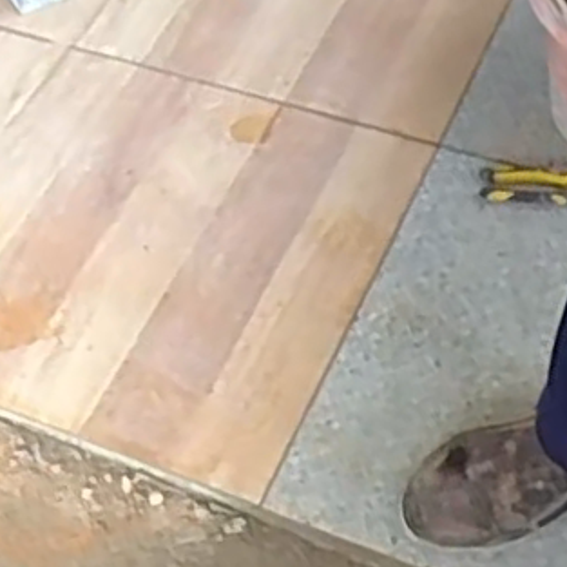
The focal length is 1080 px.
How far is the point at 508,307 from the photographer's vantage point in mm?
1085

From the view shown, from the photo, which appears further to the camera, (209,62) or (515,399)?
(209,62)

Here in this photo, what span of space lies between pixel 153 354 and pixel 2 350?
152 millimetres

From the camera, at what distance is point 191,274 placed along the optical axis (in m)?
1.14

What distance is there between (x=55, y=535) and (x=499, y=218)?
56.4 centimetres

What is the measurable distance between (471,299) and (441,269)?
5.1 cm

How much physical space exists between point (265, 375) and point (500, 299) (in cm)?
25.1

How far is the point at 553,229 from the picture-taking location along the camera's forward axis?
1140 mm

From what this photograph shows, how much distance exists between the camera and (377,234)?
1162 mm

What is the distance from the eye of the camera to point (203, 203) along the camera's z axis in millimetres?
1189

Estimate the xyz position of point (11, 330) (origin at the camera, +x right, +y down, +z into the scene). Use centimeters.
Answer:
(-27.7, 4.9, 109.7)

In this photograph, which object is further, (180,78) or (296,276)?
(180,78)

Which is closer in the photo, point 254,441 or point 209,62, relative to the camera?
point 254,441

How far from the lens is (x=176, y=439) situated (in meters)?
1.03

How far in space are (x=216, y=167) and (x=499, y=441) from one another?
0.47 metres

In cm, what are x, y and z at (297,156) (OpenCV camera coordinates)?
(1.6, -14.3, 123.5)

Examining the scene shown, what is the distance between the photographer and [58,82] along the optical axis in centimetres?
131.7

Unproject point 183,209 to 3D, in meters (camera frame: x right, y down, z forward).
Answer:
(-0.109, -0.080, 1.186)

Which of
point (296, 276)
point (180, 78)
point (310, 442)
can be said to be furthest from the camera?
point (180, 78)

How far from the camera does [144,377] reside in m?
1.07

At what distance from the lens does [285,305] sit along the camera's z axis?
110.0 cm

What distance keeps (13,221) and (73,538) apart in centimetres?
36.5

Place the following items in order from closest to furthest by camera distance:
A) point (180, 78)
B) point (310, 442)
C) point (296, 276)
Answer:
point (310, 442), point (296, 276), point (180, 78)
